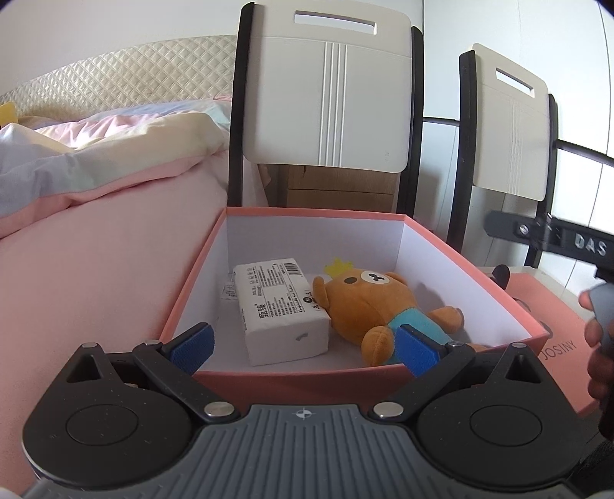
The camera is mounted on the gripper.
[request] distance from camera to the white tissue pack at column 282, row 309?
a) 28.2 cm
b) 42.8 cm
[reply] a) 28.2 cm
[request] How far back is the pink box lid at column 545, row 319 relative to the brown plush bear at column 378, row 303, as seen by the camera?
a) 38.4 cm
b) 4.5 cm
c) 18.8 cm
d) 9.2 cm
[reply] b) 4.5 cm
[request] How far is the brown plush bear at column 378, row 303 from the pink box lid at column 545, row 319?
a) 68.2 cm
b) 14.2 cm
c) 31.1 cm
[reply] c) 31.1 cm
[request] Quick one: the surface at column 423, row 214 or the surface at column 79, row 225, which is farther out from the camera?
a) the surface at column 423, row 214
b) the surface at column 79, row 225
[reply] a) the surface at column 423, row 214
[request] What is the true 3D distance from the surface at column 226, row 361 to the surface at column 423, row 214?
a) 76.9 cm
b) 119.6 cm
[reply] b) 119.6 cm
